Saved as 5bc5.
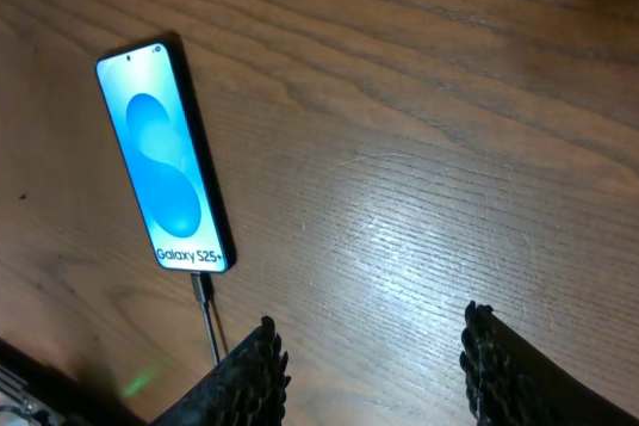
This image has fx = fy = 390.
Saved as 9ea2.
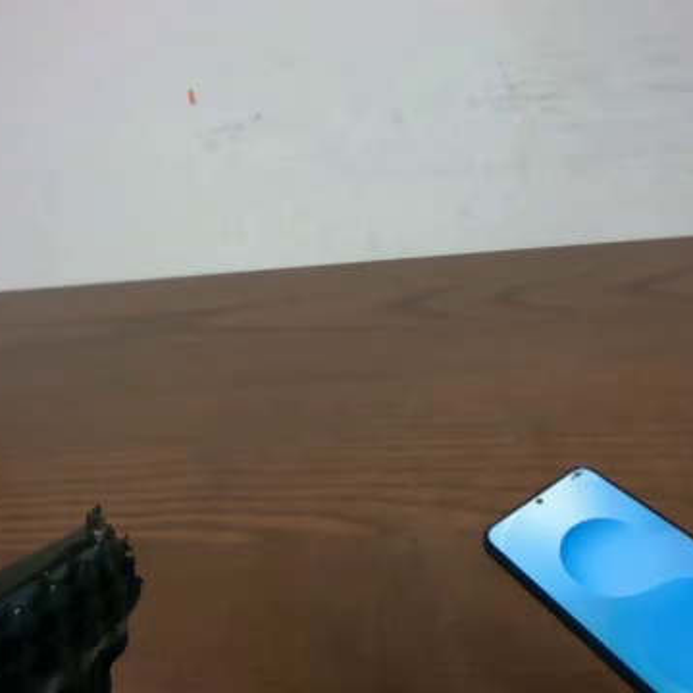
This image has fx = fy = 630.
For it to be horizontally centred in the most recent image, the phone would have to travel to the left.
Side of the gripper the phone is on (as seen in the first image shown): left
